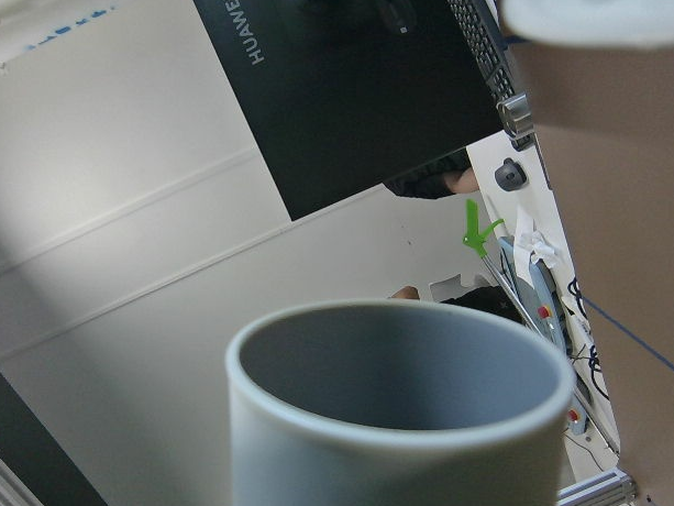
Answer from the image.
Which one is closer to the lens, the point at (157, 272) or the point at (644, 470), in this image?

the point at (644, 470)

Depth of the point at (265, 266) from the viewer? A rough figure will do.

2.8 m

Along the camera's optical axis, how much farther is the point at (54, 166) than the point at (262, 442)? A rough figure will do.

2.4 m

